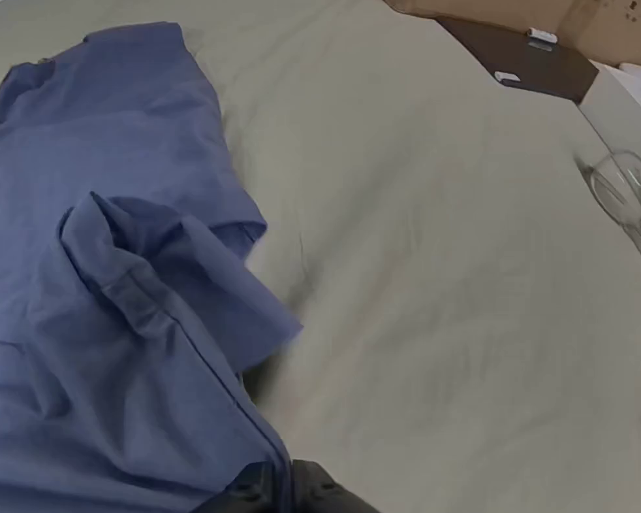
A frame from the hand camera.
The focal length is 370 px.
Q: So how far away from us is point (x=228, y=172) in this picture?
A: 0.221 meters
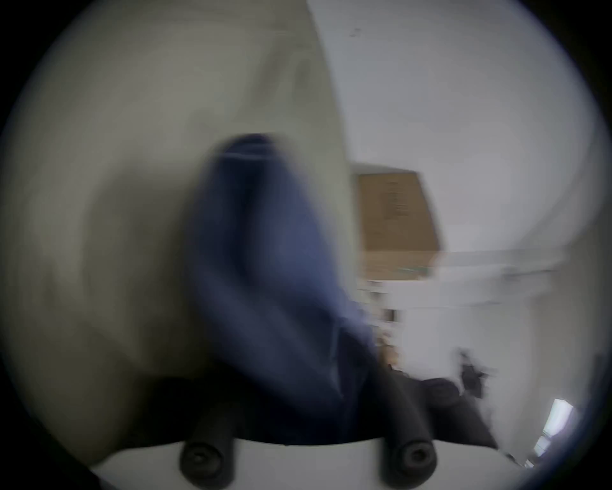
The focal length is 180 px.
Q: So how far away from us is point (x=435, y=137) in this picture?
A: 0.791 meters
